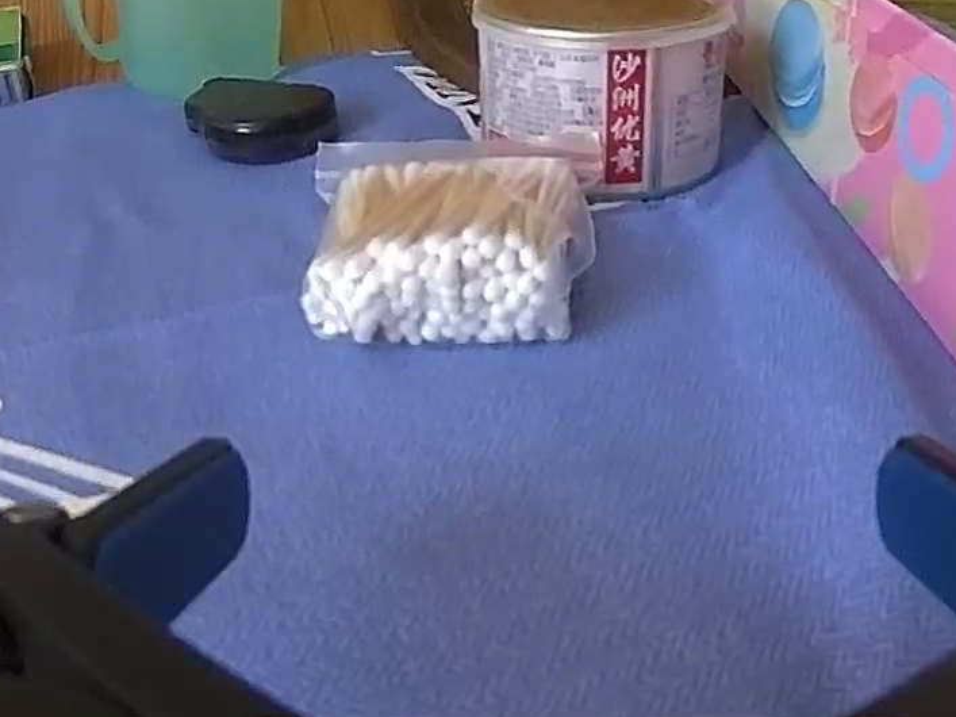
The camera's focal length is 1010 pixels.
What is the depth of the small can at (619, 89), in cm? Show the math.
True size ≈ 7.9 cm
Opposite edges: (478, 84), (724, 94)
Size in the image = √((724 - 478)² + (94 - 84)²) = 246 px
Depth = focal length × true size / size in the image = 1010 × 7.9 / 246 = 32.4 cm
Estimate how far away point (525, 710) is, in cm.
14.9
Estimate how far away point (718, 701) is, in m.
0.151
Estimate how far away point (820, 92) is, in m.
0.324
